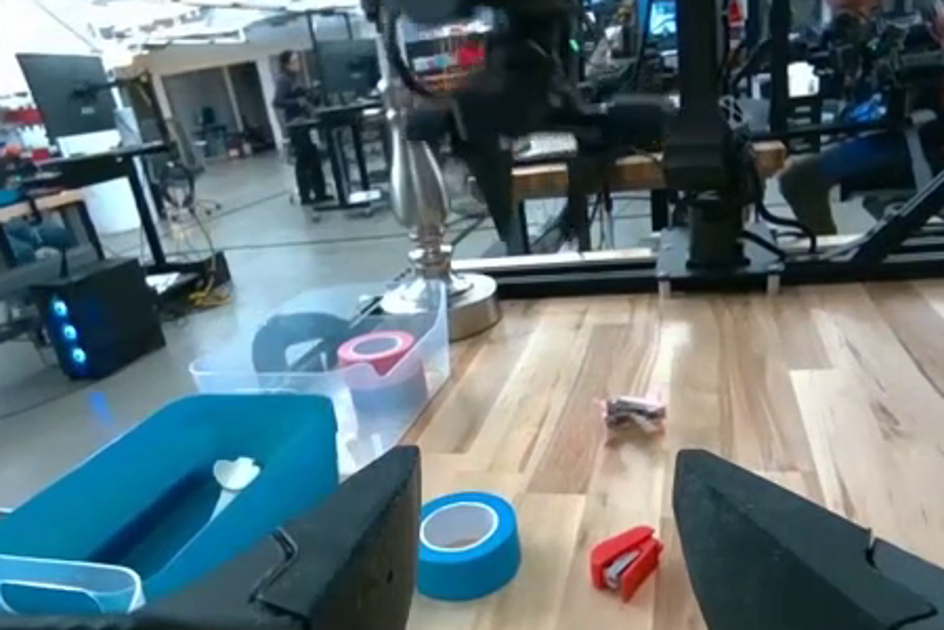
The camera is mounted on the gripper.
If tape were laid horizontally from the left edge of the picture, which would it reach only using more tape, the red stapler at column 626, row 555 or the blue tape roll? the red stapler
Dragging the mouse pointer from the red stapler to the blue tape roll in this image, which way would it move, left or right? left
